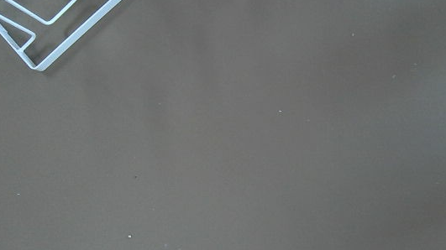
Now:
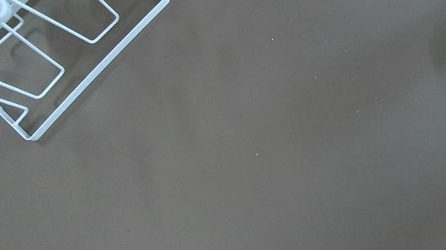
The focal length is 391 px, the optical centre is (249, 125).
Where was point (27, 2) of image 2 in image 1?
out of view
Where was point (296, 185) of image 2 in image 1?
[318, 148]
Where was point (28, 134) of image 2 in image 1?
[34, 63]
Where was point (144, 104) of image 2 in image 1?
[163, 43]
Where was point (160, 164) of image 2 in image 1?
[175, 110]
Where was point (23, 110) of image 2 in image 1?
[31, 36]
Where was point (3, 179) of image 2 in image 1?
[5, 108]
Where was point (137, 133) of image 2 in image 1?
[153, 75]
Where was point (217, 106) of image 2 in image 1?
[242, 54]
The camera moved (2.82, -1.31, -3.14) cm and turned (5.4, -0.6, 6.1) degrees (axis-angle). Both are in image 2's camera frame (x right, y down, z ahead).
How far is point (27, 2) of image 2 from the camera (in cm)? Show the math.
Match in image 1: out of view, so can't triangulate
Depth ≈ 46.5 cm
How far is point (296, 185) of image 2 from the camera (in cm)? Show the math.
Match in image 1: (318, 148)
Lens distortion: small
Corrected for the turn = (318, 148) rotated by (-5.4, 0.6, -6.1) degrees = (327, 177)
Disparity in x = 327 − 296 = 31 px
Pixels from centre = 327 − 249 = 78 px
Depth = (focal length × move right − pixels from centre × move ahead) ÷ disparity = (391 × 2.82 − 78 × (-3.14)) ÷ 31 = (1102.62 − (-244.92)) ÷ 31 = 1347.54 ÷ 31 = 43.5 cm
